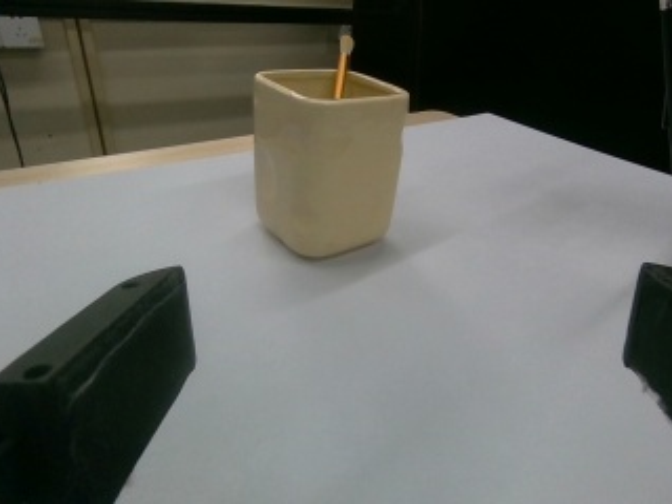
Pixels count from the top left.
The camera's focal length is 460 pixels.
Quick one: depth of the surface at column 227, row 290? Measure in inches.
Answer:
11.2 in
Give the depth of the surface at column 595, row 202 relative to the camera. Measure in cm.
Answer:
44.1 cm
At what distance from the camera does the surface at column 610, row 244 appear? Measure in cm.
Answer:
37.0 cm
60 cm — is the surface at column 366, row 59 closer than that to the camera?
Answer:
no
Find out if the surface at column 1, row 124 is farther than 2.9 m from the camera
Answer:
no
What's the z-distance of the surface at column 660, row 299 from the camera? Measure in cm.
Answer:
7.3 cm
